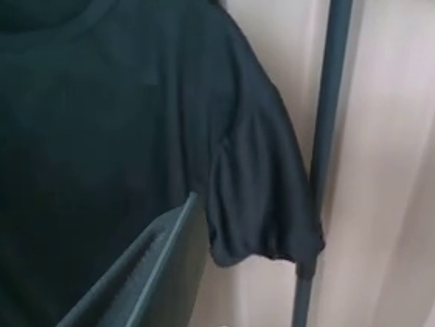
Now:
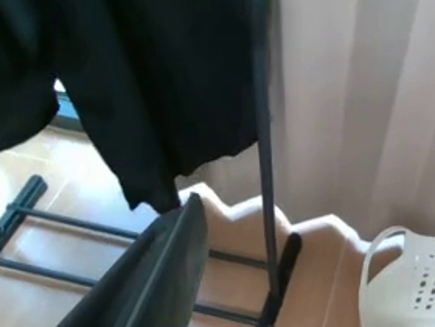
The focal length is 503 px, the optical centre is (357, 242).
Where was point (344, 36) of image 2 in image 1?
[392, 236]
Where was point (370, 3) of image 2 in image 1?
[424, 214]
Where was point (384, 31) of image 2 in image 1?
[434, 239]
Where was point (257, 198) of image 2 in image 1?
out of view
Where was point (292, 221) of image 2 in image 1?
out of view
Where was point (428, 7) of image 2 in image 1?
out of view
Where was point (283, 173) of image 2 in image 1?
out of view
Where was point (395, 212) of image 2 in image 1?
out of view
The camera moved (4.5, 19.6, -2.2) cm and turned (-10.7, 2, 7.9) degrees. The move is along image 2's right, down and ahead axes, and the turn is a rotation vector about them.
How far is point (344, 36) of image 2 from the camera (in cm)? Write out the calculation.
Same point in image 1: (392, 236)
Lens distortion: small
Without the rotation = (392, 236) rotated by (10.7, -2, -7.9) degrees = (367, 137)
Disparity in y = 137 - 36 = 101 px
Pixels from centre = 137 - 242 = -105 px
Depth = (focal length * move down - pixels from centre * move ahead) / disparity = (503 * 19.6 - (-105) * (-2.2)) / 101 = (9858.8 - 231) / 101 = 9627.8 / 101 = 95.3 cm
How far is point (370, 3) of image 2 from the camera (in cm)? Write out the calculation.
Same point in image 1: (424, 214)
Lens distortion: small
Without the rotation = (424, 214) rotated by (10.7, -2, -7.9) degrees = (397, 110)
Disparity in y = 110 - 3 = 107 px
Pixels from centre = 110 - 242 = -132 px
Depth = (focal length * move down - pixels from centre * move ahead) / disparity = (503 * 19.6 - (-132) * (-2.2)) / 107 = (9858.8 - 290.4) / 107 = 9568.4 / 107 = 89.4 cm
